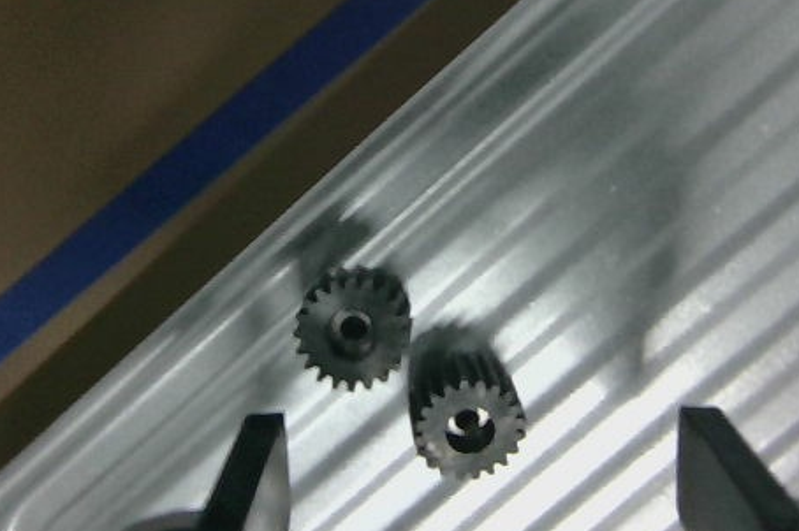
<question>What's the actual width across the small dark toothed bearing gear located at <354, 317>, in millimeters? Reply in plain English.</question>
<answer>Roughly 21 mm.</answer>
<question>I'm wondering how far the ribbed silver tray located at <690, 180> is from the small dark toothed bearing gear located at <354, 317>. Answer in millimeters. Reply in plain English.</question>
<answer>Close to 70 mm.</answer>
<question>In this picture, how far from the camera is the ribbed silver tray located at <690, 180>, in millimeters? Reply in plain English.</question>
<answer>About 159 mm.</answer>
